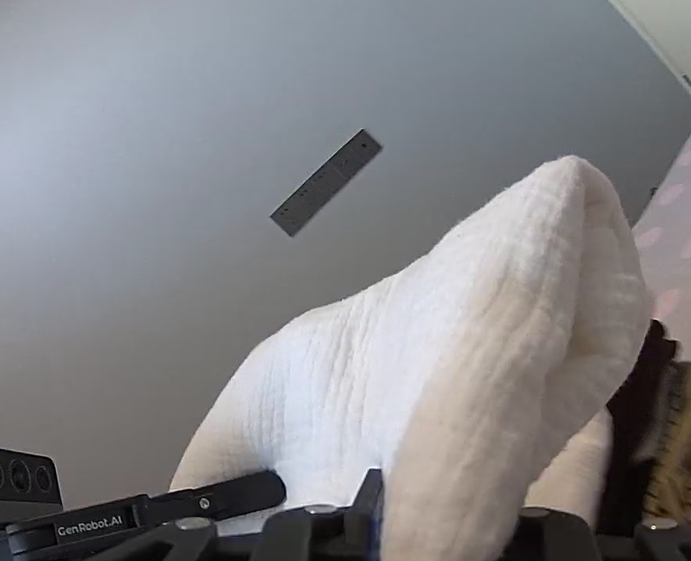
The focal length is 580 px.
**Question:** How far away does the point at (464, 51) sit from the point where this was shot, in centimeters? A rough figure will do.
**Answer:** 206

**Question:** Range to the point at (667, 76), in centimeters? A rough figure will do.
**Answer:** 238

**Question:** Say the depth of the point at (675, 205). Use centimeters. A rough figure will do.
**Answer:** 105

